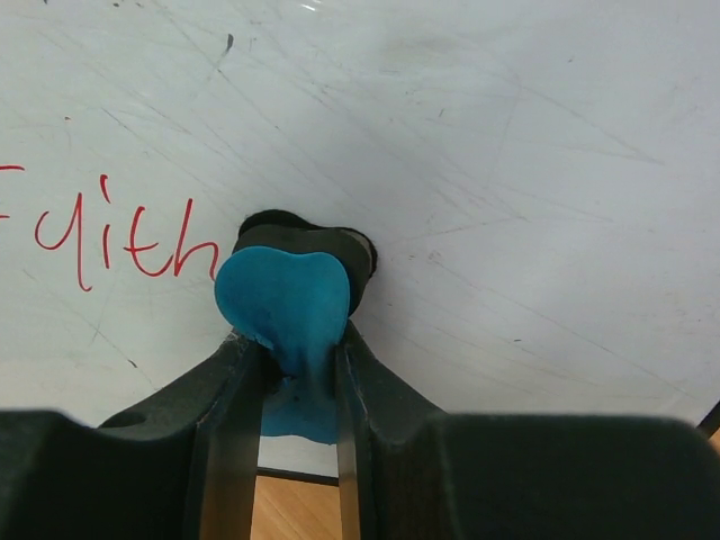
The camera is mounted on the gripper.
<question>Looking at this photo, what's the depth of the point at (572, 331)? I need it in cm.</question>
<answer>14.7 cm</answer>
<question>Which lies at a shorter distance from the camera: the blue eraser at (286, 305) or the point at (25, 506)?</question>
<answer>the point at (25, 506)</answer>
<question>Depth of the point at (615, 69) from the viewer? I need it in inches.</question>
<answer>4.2 in</answer>
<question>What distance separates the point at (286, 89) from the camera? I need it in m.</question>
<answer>0.112 m</answer>
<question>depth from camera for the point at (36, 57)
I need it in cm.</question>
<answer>11.0 cm</answer>
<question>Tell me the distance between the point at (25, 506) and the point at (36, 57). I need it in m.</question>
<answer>0.119 m</answer>
